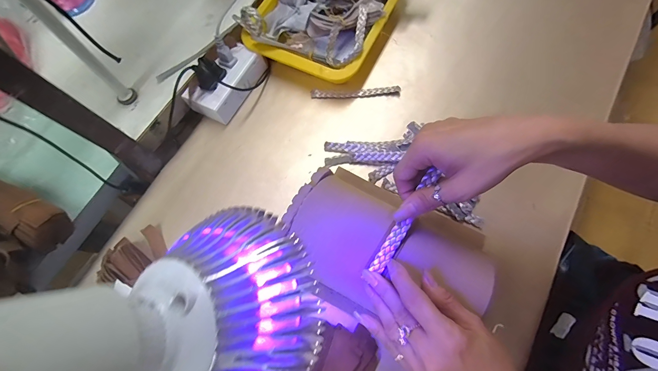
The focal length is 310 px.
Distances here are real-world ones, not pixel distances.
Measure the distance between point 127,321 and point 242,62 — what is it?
1.441 ft

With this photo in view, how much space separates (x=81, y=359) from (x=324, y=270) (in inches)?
9.11

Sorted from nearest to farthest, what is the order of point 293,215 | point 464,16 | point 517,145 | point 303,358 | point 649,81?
point 303,358 → point 517,145 → point 293,215 → point 464,16 → point 649,81

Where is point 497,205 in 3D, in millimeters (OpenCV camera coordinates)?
(228, 27, 418)

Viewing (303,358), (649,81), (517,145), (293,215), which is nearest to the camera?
(303,358)

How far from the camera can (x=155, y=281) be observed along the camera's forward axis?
113 millimetres

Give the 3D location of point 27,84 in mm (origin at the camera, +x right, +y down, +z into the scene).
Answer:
(-267, -89, 273)

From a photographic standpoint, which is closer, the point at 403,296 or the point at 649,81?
the point at 403,296

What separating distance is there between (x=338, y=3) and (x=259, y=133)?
256mm

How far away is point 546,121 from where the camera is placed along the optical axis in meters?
0.234

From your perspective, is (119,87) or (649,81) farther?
(649,81)

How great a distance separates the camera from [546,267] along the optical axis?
37.7 centimetres

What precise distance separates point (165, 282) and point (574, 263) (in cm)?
49.2

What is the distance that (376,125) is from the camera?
1.524 feet

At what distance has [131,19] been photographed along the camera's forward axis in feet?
1.699

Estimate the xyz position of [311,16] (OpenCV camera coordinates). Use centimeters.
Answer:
(-2.7, -25.9, 47.3)

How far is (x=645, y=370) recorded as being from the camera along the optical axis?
200 mm

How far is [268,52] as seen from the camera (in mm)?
461

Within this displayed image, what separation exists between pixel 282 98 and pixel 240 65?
7.7 cm

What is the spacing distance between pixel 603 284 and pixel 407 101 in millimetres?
348

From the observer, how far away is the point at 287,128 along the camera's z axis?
48.0 centimetres

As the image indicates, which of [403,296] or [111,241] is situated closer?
[403,296]

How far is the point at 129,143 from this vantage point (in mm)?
393
